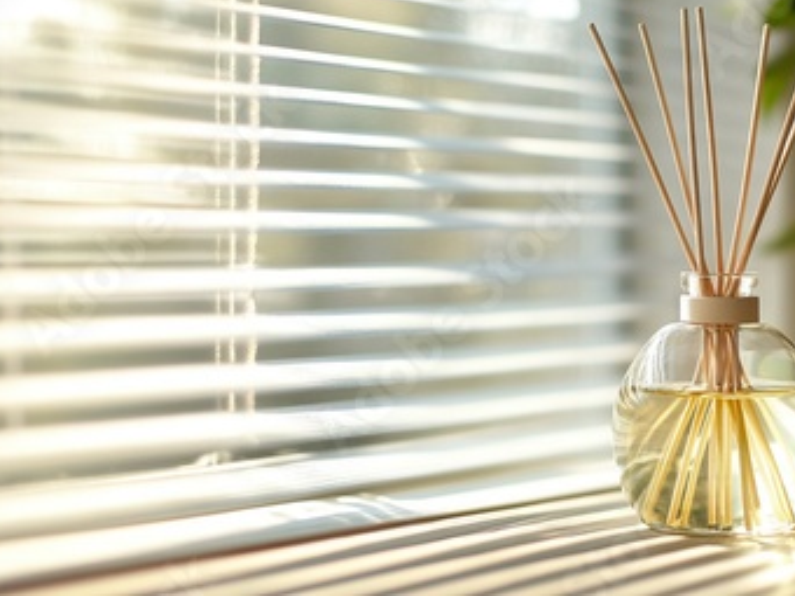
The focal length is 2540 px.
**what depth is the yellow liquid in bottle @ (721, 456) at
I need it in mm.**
approximately 1058 mm

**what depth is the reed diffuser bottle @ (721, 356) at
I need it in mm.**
approximately 1069 mm

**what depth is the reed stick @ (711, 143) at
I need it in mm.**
approximately 1074 mm

